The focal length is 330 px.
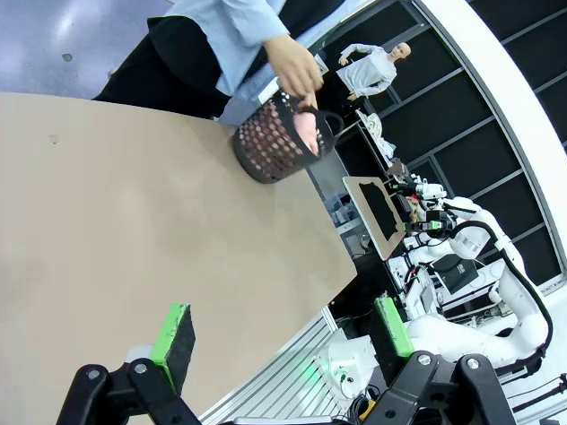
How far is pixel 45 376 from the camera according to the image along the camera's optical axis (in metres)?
0.274

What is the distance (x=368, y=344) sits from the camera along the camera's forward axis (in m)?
0.942

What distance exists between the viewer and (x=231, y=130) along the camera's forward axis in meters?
0.908

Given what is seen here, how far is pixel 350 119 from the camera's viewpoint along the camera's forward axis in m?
4.796

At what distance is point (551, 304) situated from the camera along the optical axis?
10.906 feet

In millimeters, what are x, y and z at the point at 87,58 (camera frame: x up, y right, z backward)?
(1008, -1273, -1679)

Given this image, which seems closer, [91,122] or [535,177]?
[91,122]

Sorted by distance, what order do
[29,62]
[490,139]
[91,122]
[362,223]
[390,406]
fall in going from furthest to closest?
[490,139]
[362,223]
[29,62]
[91,122]
[390,406]

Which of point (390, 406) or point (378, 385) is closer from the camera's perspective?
point (390, 406)

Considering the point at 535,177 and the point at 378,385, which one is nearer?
the point at 378,385

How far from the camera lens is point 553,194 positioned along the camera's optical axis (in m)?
3.541

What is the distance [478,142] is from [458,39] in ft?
5.280

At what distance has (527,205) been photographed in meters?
3.932

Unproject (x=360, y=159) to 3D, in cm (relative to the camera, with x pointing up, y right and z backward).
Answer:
(81.9, 117.3, -484.2)

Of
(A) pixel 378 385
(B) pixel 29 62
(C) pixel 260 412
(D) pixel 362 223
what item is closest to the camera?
(C) pixel 260 412

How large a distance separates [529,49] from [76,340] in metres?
5.632

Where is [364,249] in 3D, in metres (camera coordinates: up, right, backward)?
(-0.275, 0.603, -2.352)

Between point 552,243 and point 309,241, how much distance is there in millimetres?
4895

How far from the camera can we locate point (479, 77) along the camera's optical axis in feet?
12.888

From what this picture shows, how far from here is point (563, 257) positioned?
3539mm

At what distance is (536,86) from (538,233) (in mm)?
2208

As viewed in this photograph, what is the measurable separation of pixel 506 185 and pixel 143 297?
16.783 feet

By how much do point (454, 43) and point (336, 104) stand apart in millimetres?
2641
